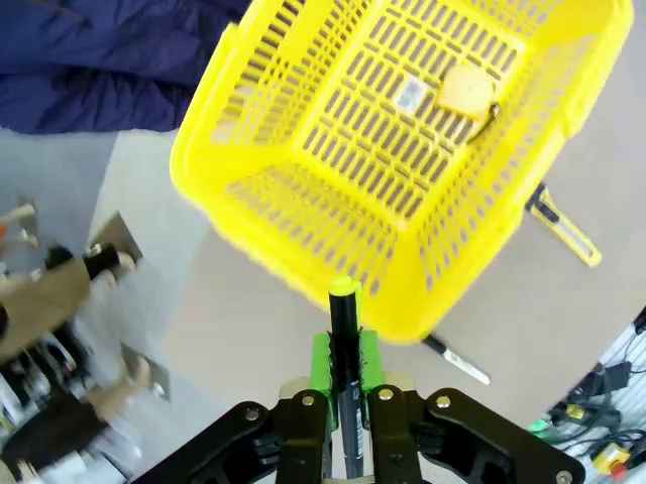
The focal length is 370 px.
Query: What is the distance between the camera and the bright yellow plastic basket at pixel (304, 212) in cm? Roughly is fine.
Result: 35 centimeters
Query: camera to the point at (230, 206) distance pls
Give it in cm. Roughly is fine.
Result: 31 centimeters
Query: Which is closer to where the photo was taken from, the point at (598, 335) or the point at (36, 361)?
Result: The point at (598, 335)
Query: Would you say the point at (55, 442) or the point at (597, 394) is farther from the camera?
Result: The point at (55, 442)
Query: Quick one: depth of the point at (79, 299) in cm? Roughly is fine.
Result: 149 centimeters
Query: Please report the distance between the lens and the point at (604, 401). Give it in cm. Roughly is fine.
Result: 54 centimeters
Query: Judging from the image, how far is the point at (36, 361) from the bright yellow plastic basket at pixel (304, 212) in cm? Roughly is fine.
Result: 251 centimeters
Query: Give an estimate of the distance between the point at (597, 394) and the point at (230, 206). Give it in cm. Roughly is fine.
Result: 76 centimeters
